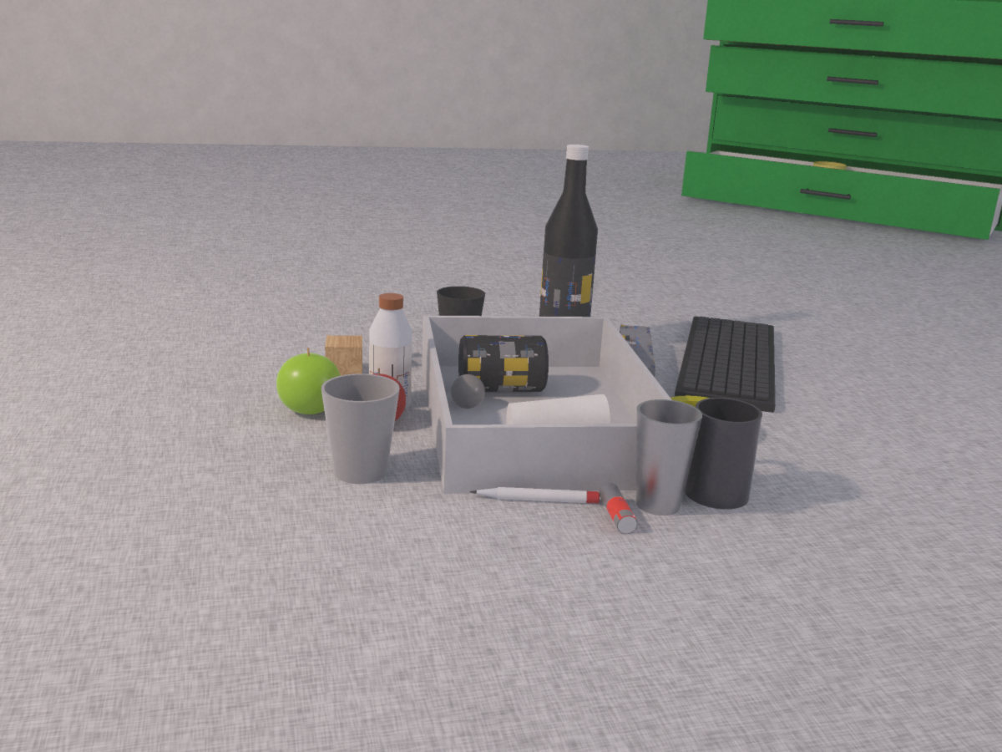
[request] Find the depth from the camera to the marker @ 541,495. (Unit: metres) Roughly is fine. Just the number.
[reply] 1.0
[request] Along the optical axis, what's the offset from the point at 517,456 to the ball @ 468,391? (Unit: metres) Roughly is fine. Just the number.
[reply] 0.2
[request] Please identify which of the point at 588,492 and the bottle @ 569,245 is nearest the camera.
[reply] point at 588,492
